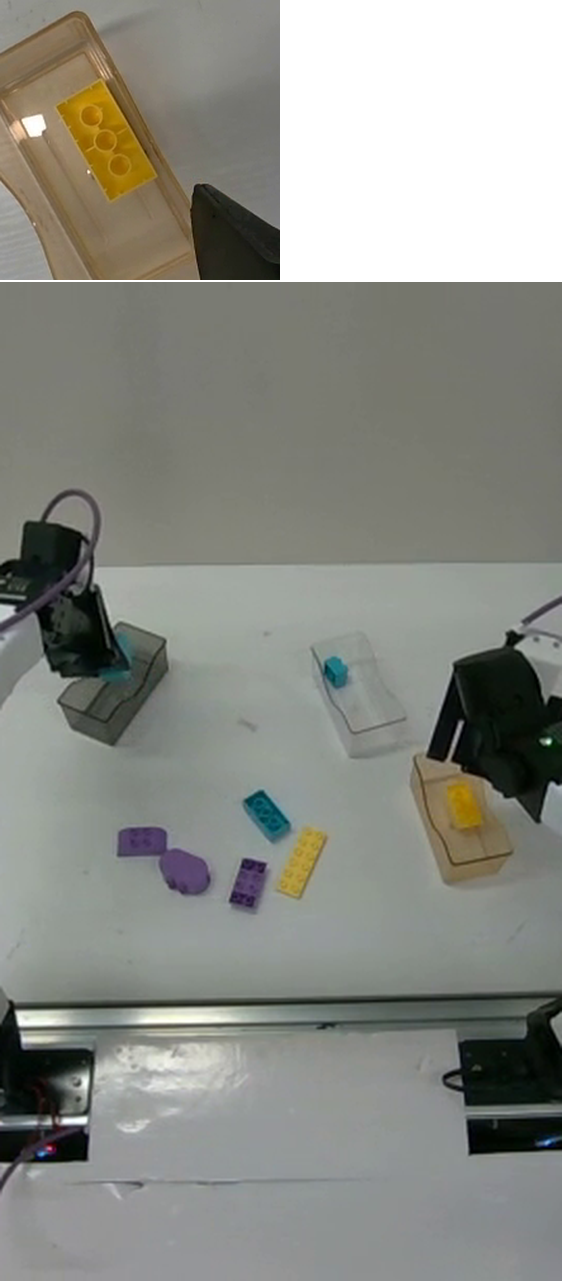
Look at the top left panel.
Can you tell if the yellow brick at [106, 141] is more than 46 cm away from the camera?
no
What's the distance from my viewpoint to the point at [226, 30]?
The estimated depth of the point at [226, 30] from the camera is 30.1 cm.
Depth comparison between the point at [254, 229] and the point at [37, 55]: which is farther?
Measured from the camera, the farther of the point at [254, 229] and the point at [37, 55] is the point at [37, 55].
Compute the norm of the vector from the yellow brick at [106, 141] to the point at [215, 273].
The distance from the yellow brick at [106, 141] to the point at [215, 273] is 16.5 cm.
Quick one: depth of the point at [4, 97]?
The point at [4, 97] is at a depth of 29.9 cm.
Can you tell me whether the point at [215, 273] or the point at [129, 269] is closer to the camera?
In this photo, of the point at [215, 273] and the point at [129, 269], the one closer to the camera is the point at [215, 273].
